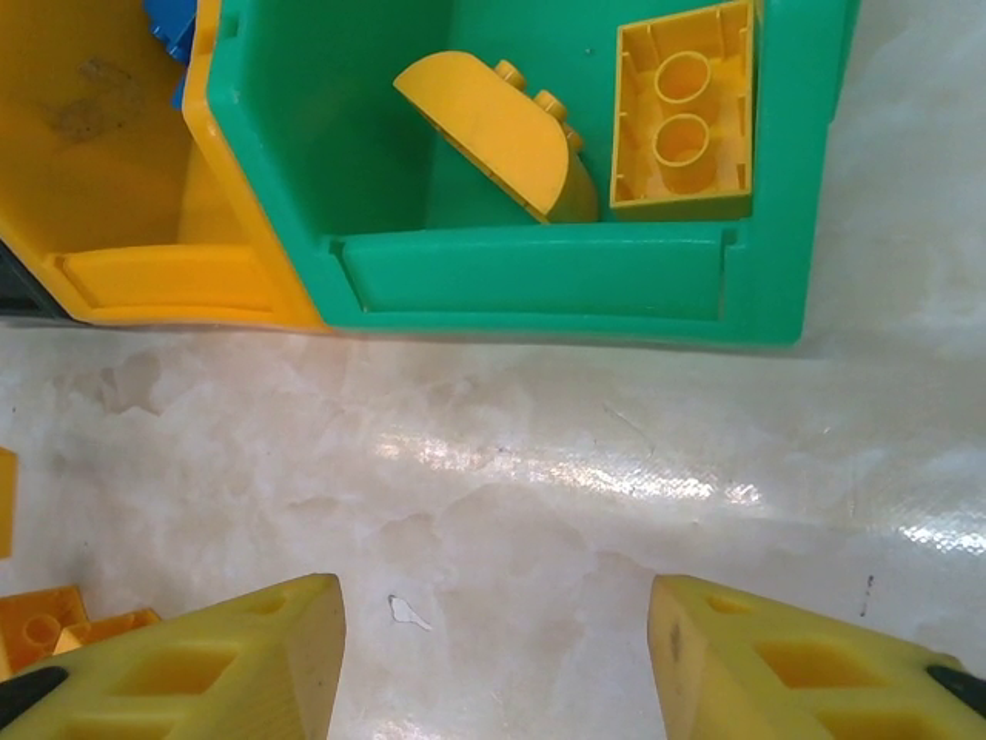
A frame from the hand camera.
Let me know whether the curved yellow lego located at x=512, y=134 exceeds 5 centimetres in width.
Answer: no
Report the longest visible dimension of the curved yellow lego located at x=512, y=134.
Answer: 6.0 centimetres
